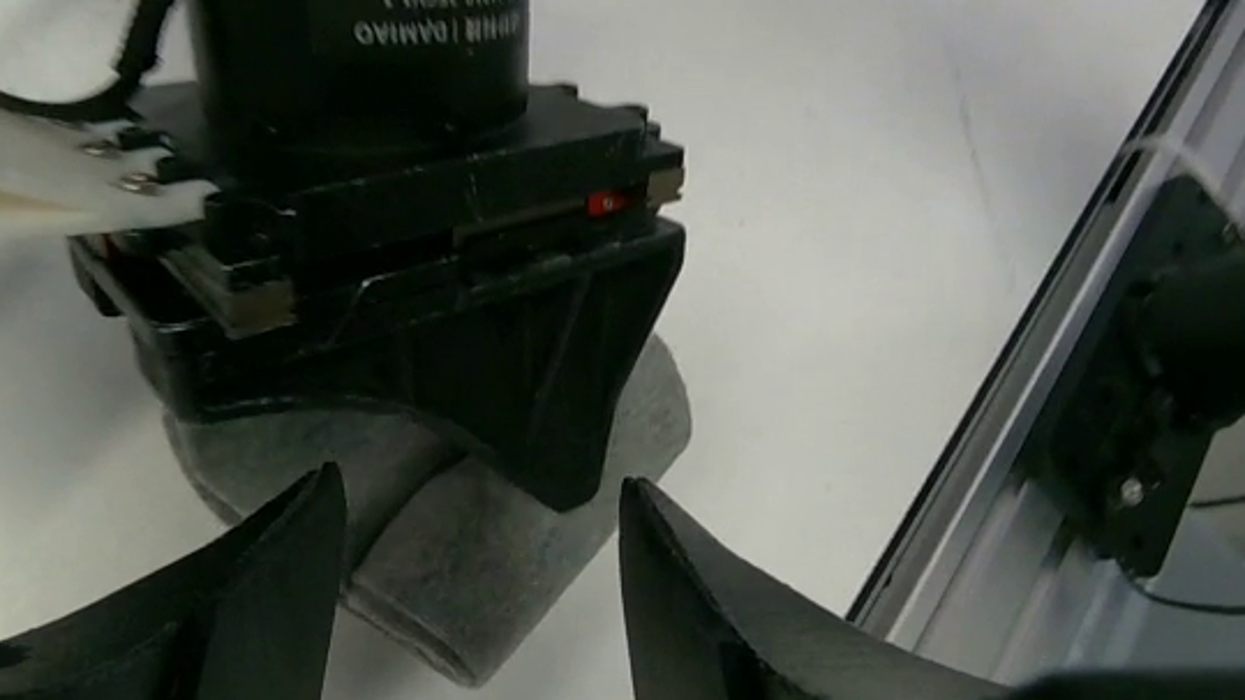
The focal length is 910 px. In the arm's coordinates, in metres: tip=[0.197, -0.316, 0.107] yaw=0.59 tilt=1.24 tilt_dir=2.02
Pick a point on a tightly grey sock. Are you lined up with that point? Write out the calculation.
Tightly grey sock: pixel (460, 560)
Going straight down, the gripper lands at: (369, 553)
Offset right in the picture ≈ 0.020 m
Offset up in the picture ≈ 0.000 m
Picture right, in the arm's axes = (cos(yaw), sin(yaw)) = (cos(0.59), sin(0.59)) = (0.831, 0.556)
Picture up, in the arm's axes = (-sin(yaw), cos(yaw)) = (-0.556, 0.831)
Move = offset right · picture right + offset up · picture up = 0.020 · (0.831, 0.556) + 0.000 · (-0.556, 0.831) = (0.017, 0.011) m
Target = tip + move = (0.197, -0.316) + (0.017, 0.011) = (0.214, -0.305) m
Distance to move = √(0.017² + 0.011²) = 0.02025 m
Lined up (within 0.02 m)? 0.02025 ≥ 0.02, so no
